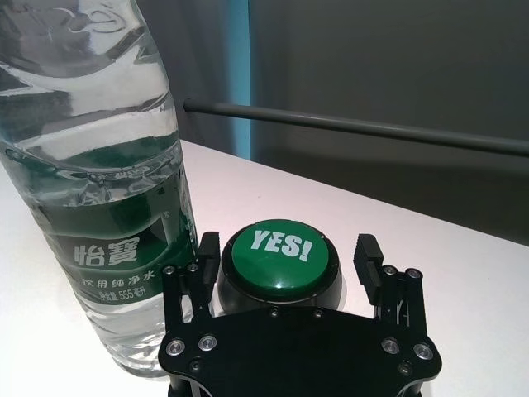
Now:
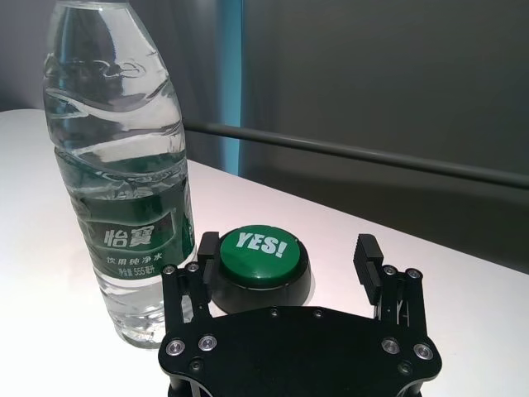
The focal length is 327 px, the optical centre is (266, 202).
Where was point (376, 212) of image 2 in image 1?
[398, 194]
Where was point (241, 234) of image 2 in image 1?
[257, 232]
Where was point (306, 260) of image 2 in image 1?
[336, 263]
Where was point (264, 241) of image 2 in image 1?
[285, 240]
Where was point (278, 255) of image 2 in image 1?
[303, 258]
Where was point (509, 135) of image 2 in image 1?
out of view
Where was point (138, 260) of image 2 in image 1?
[123, 282]
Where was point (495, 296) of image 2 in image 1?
out of view
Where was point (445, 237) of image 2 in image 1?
[473, 218]
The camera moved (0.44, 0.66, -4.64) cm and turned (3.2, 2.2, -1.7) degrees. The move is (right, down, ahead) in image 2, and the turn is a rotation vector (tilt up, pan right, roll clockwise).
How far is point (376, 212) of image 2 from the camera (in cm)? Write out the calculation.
In image 1: (398, 194)
Lens distortion: small
With the camera's turn undone = (398, 194) rotated by (-3.2, -2.2, 1.7) degrees = (384, 216)
Parallax in x = 384 − 376 = 8 px, too small to triangulate
Estimated depth ≈ 89.5 cm
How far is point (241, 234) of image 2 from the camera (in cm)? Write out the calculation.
In image 1: (257, 232)
Lens distortion: small
With the camera's turn undone = (257, 232) rotated by (-3.2, -2.2, 1.7) degrees = (243, 250)
Parallax in y = 250 − 234 = 16 px
Pixels from centre = 250 − 202 = 48 px
Depth = (focal length × move down − pixels from centre × move ahead) ÷ parallax = (327 × 0.66 − 48 × (-4.64)) ÷ 16 = (215.82 − (-222.72)) ÷ 16 = 438.54 ÷ 16 = 27.4 cm
